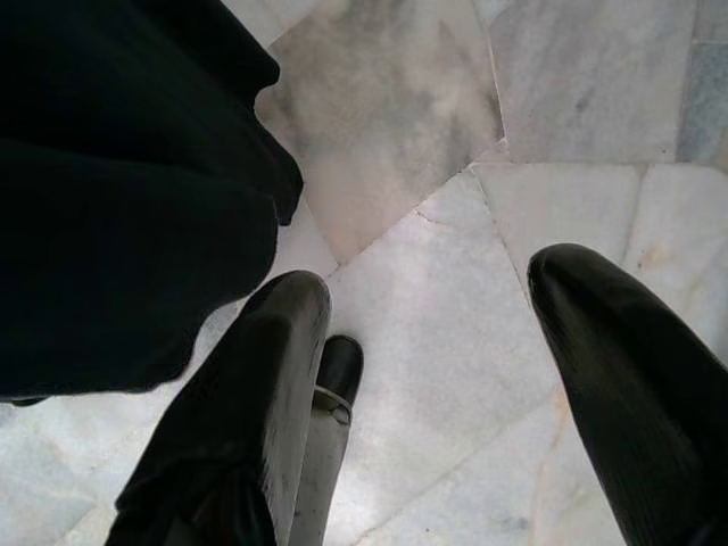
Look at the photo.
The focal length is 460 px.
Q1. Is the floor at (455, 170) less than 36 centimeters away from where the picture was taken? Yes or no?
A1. no

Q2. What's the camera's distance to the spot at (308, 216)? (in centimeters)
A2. It's roughly 64.2 centimeters from the lens.

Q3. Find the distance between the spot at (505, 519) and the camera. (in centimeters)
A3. Roughly 65.5 centimeters.

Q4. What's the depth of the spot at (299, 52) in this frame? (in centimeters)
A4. Around 62.8 centimeters.

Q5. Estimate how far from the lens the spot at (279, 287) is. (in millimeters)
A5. Roughly 96 millimeters from the viewpoint.

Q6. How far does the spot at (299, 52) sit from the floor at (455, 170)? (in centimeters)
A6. 26.6 centimeters or so.

